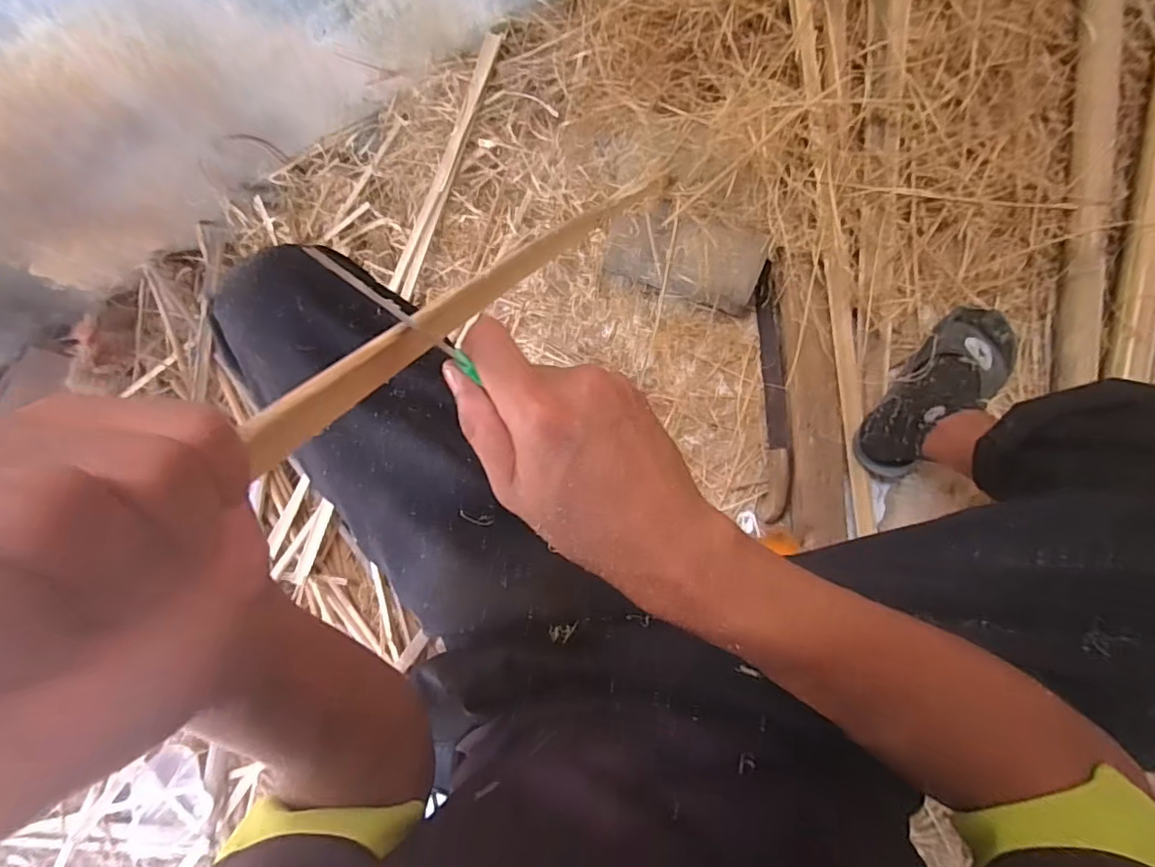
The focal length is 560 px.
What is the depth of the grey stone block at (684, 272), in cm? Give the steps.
Opposite edges: (611, 235), (758, 282)
Real size ≈ 20.6 cm
Apparent size = √((758 − 611)² + (282 − 235)²) = 154 px
Distance from the camera = focal length × real size ÷ apparent size = 560 × 20.6 ÷ 154 = 74.9 cm
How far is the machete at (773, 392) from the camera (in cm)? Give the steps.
Opposite edges: (771, 261), (776, 524)
Real size ≈ 34.4 cm
Apparent size = √((776 − 771)² + (524 − 261)²) = 263 px
Distance from the camera = focal length × real size ÷ apparent size = 560 × 34.4 ÷ 263 = 73.2 cm
